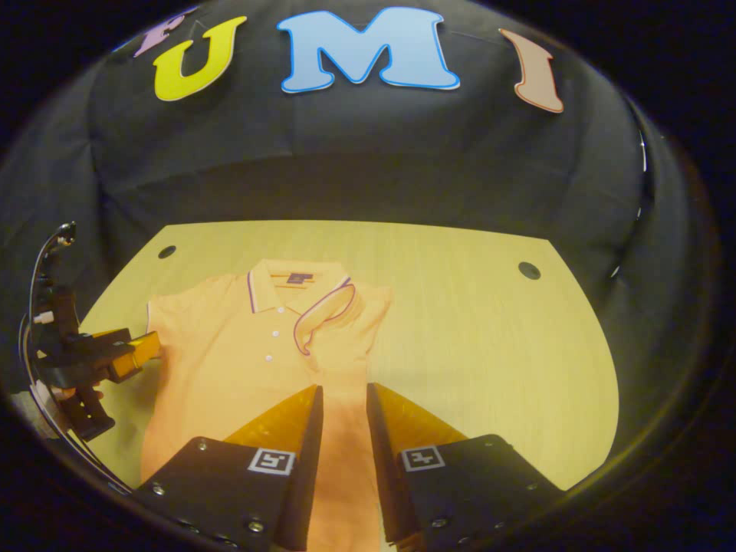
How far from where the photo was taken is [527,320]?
13.83 inches

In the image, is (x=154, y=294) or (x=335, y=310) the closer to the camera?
(x=335, y=310)

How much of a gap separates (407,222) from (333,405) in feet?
1.584

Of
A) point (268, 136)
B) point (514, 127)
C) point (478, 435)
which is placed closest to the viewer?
point (478, 435)

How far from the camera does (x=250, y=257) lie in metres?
0.480

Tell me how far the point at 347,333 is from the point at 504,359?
0.234 meters

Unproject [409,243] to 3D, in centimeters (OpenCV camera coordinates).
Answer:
(8.8, -7.8, 51.6)

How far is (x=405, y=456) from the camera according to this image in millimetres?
64

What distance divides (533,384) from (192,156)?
0.916 metres

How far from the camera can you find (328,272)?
0.436 m

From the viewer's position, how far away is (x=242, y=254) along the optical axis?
1.604 feet

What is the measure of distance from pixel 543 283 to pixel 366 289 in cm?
37.1

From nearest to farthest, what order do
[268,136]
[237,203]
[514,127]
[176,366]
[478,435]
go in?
1. [478,435]
2. [176,366]
3. [514,127]
4. [268,136]
5. [237,203]

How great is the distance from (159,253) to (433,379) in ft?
2.421

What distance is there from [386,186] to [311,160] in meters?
0.184

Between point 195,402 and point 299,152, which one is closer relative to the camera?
point 195,402

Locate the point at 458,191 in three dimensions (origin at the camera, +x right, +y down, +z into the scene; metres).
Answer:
(0.211, -0.220, 0.511)

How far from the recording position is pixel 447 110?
1.249ft

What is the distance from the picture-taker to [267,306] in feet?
1.202

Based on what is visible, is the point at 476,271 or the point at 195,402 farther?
the point at 476,271

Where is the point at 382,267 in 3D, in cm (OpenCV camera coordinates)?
(2.7, -1.9, 45.7)

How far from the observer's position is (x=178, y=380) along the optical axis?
0.801 feet

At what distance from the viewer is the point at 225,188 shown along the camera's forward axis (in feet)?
1.762
